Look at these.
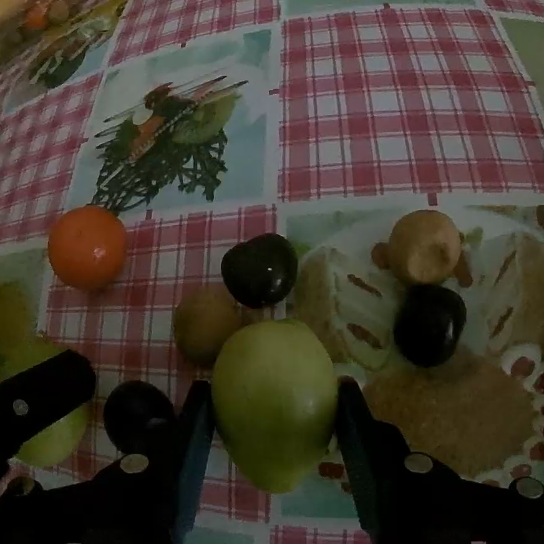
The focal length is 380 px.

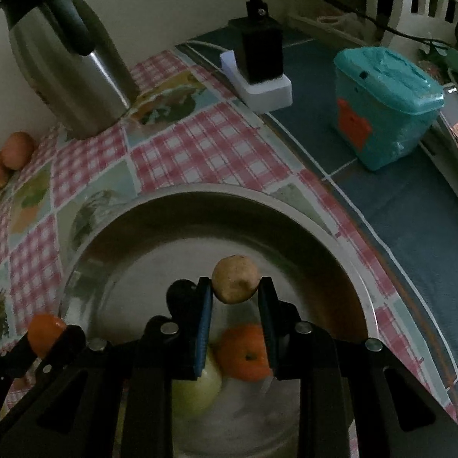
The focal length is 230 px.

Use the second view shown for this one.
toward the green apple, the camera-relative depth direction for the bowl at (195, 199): closer
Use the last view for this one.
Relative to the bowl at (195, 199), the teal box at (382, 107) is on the right in the image.
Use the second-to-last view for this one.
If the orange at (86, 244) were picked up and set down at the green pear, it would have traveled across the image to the right.
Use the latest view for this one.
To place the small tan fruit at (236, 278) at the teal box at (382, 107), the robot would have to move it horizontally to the right in the image.
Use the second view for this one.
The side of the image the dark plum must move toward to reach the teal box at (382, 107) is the right.
